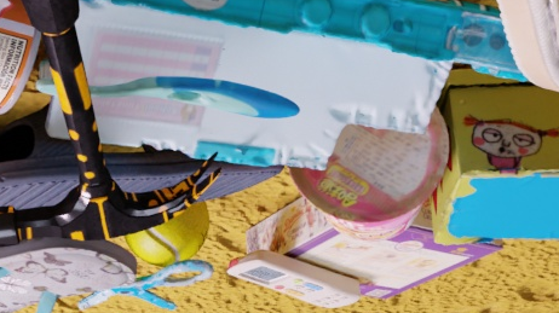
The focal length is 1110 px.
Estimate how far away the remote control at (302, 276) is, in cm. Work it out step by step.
Edges: (233, 259), (356, 302)
True size across the view ≈ 10.3 cm
Size in the image = √((356 − 233)² + (302 − 259)²) = 130 px
Depth = focal length × true size ÷ size in the image = 1110 × 10.3 ÷ 130 = 87.9 cm
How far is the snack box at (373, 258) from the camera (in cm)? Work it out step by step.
Edges: (246, 234), (500, 247)
True size across the view ≈ 20.3 cm
Size in the image = √((500 − 246)² + (247 − 234)²) = 254 px
Depth = focal length × true size ÷ size in the image = 1110 × 20.3 ÷ 254 = 88.7 cm
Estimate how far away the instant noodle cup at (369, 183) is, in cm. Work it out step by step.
Edges: (289, 171), (444, 171)
True size across the view ≈ 10.1 cm
Size in the image = 444 − 289 = 155 px
Depth = focal length × true size ÷ size in the image = 1110 × 10.1 ÷ 155 = 72.3 cm
